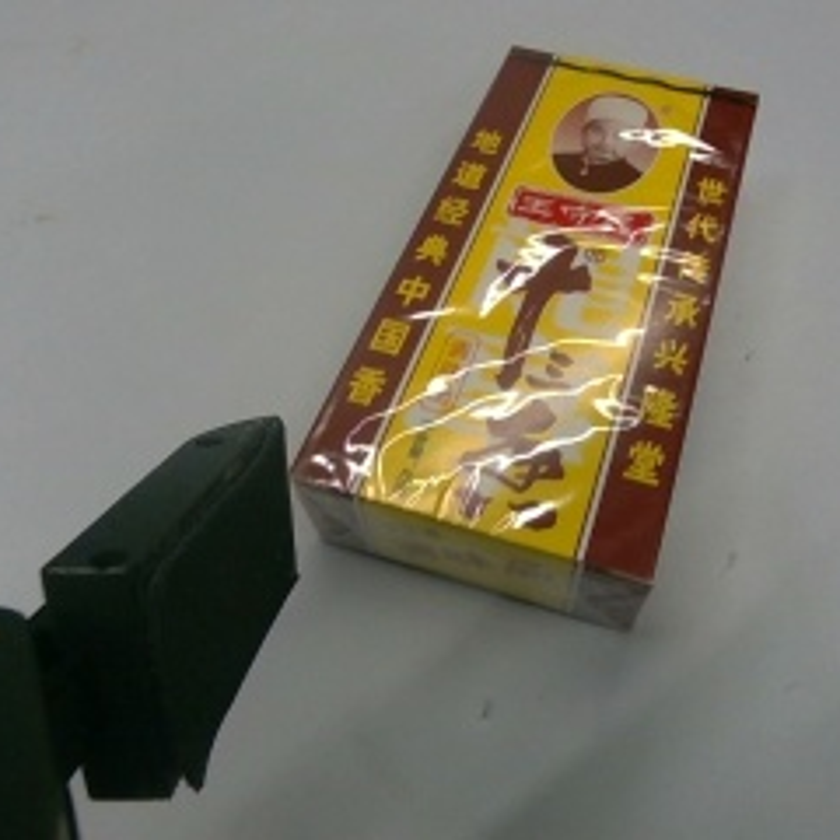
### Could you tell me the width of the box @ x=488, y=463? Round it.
about 2 inches

